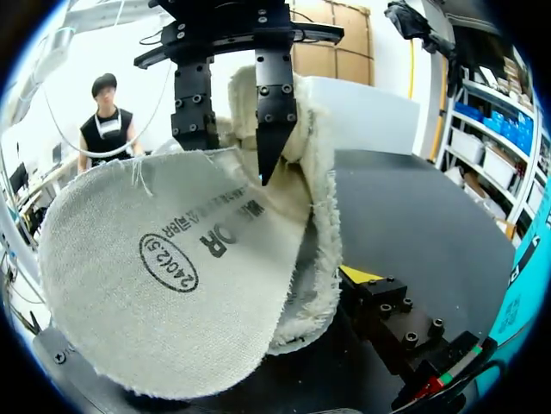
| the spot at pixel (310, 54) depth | 40.1 in |
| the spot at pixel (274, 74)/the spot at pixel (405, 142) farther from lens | The spot at pixel (405, 142) |
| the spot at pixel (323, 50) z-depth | 39.4 in |
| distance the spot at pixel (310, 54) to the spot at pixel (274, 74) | 56.6 in |
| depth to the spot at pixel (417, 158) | 13.8 in |
